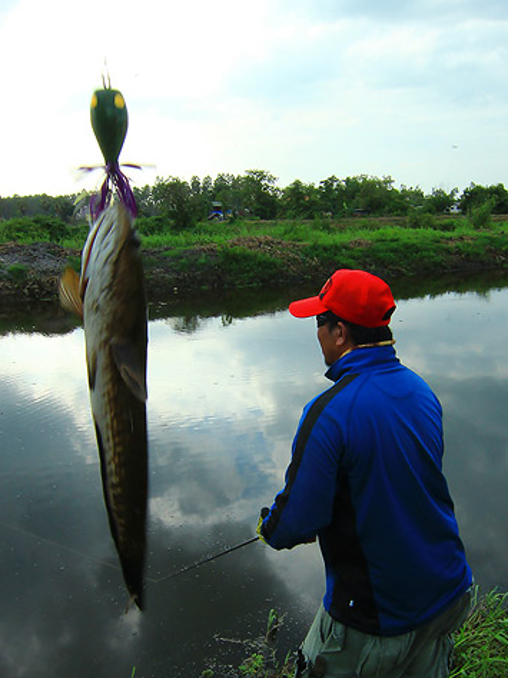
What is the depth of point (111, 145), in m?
0.732
